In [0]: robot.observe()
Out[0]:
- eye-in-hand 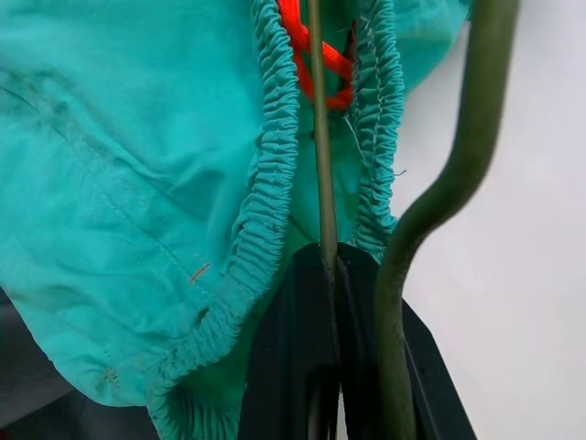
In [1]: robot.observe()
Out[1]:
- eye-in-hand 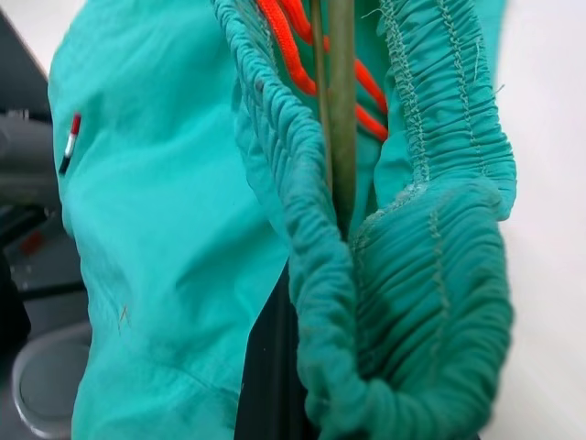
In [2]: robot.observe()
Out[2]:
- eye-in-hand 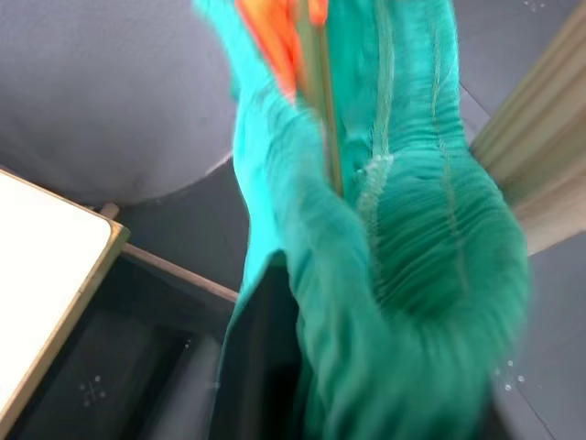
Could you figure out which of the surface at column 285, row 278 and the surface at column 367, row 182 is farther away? the surface at column 367, row 182
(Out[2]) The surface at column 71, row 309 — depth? 300 mm
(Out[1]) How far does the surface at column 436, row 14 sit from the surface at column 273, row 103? 65 mm
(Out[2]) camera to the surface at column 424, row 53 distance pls 137 mm
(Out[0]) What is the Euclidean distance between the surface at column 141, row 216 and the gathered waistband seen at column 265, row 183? 47 mm
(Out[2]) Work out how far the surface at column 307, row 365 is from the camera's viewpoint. 64 mm
